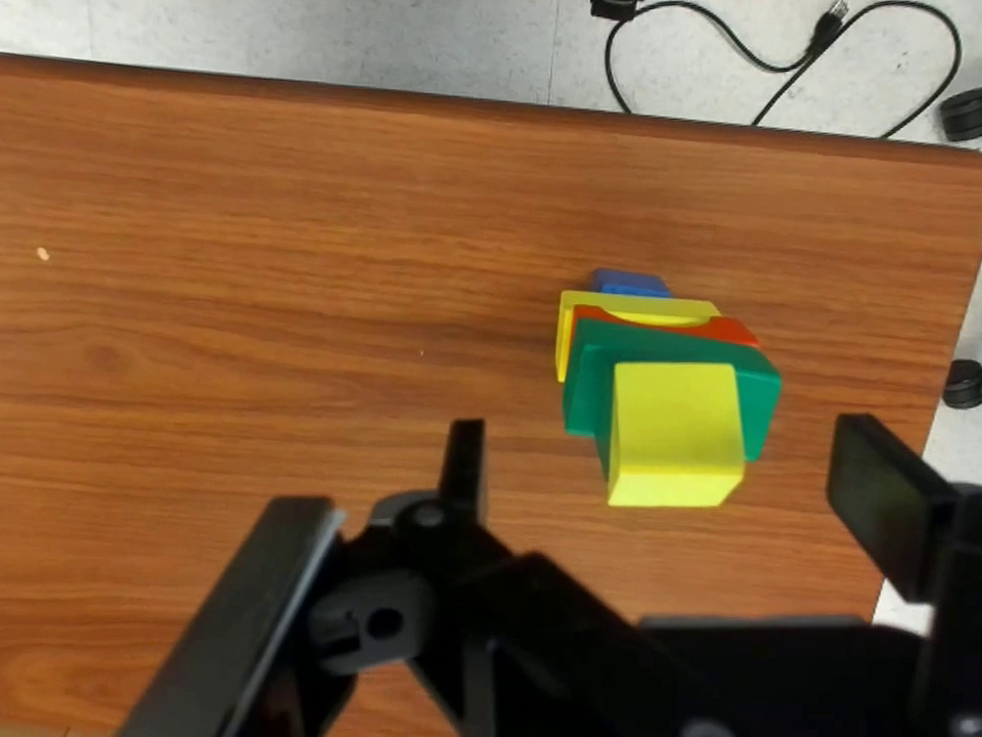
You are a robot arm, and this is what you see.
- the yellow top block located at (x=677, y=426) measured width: 2.9 centimeters
